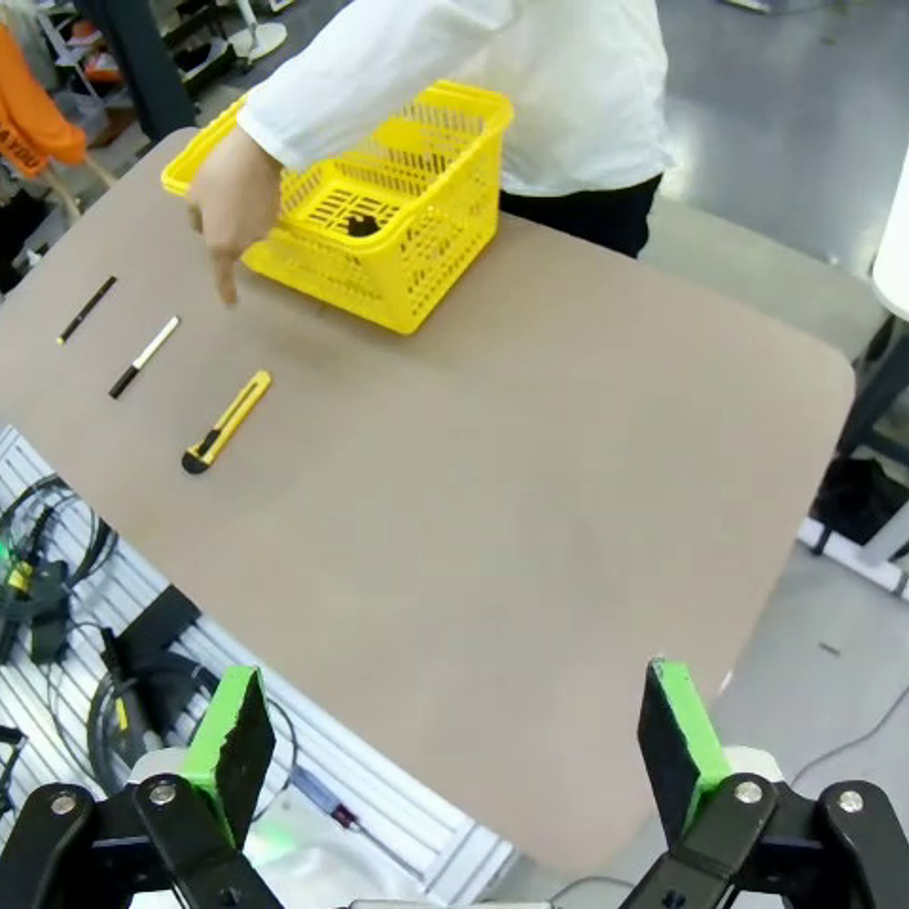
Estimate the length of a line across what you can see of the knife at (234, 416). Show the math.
Physical span ≈ 14.5 cm
Opposite edges: (186, 472), (270, 377)
Span in the image = sqrt((270 - 186)^2 + (472 - 377)^2) = 127 px
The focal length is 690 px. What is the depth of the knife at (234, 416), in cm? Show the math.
Distance from the camera = focal length * physical span / span in the image = 690 * 14.5 / 127 = 78.8 cm
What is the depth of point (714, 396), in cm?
66.7
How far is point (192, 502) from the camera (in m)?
0.723
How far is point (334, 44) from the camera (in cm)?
48.3
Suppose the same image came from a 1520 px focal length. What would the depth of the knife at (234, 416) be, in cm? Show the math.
Distance from the camera = focal length * physical span / span in the image = 1520 * 14.5 / 127 = 173.5 cm
